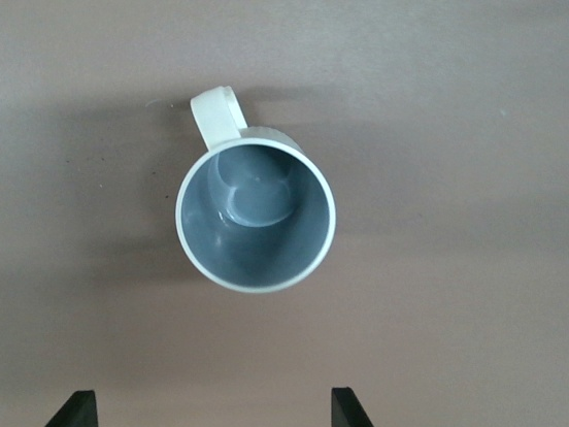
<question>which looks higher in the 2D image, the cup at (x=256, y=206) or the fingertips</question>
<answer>the cup at (x=256, y=206)</answer>
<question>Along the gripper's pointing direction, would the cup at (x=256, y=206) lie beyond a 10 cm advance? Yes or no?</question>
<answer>yes</answer>
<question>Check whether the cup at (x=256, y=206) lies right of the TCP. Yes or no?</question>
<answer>yes</answer>
